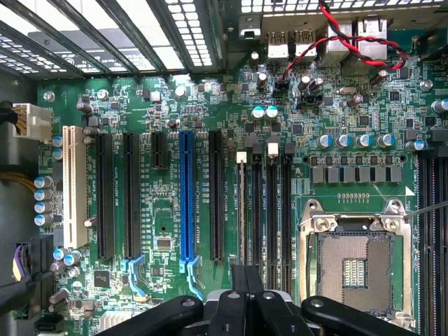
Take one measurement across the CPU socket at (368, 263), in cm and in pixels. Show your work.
Physical size ≈ 7.7 cm
Edges: (299, 263), (411, 263)
Size in pixels = 411 - 299 = 112 px
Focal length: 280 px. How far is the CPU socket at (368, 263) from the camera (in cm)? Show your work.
Distance from the camera = focal length * physical size / size in pixels = 280 * 7.7 / 112 = 19.2 cm
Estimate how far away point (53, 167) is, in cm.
20.4
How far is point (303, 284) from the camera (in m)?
0.193
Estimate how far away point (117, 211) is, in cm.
20.4
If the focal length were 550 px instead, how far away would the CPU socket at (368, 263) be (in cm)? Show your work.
Distance from the camera = focal length * physical size / size in pixels = 550 * 7.7 / 112 = 37.8 cm
